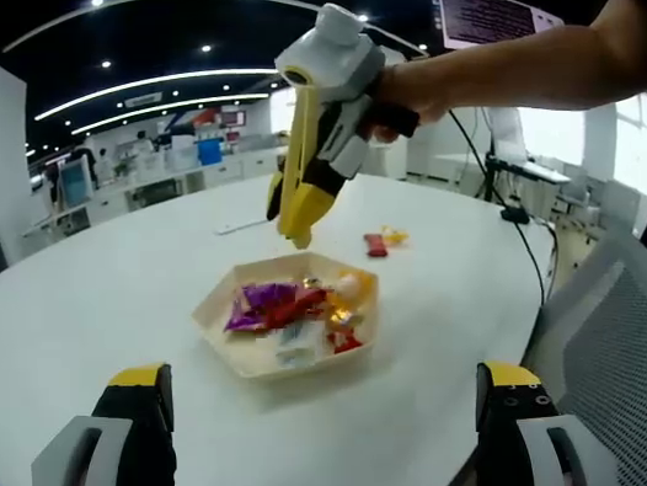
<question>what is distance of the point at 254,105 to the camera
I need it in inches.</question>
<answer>211 in</answer>
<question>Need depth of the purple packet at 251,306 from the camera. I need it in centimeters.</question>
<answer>28 cm</answer>
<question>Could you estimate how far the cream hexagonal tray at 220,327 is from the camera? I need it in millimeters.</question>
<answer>269 mm</answer>
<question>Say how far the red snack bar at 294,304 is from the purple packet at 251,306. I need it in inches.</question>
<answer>2 in</answer>
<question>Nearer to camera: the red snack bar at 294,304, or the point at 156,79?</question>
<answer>The red snack bar at 294,304</answer>
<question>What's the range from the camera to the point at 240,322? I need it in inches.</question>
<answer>10 in</answer>
